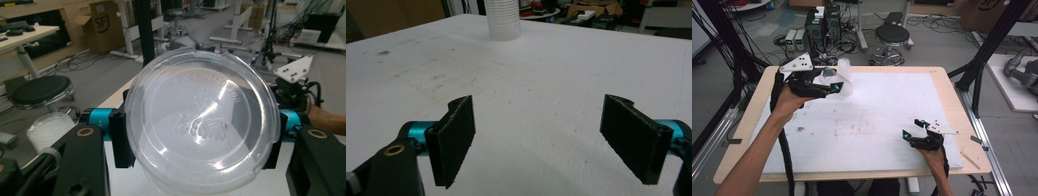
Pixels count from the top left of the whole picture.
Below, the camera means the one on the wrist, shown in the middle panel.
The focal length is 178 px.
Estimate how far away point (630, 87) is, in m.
0.21
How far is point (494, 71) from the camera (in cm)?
27.2
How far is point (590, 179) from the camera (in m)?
0.13
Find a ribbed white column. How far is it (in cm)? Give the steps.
Location: (503, 20)
Edge pixels: (487, 21), (519, 18)
Size in the image = √((519 - 487)² + (21 - 18)²) = 32 px
Actual size ≈ 6.6 cm
Distance = focal length × actual size / size in the image = 178 × 6.6 / 32 = 36.7 cm
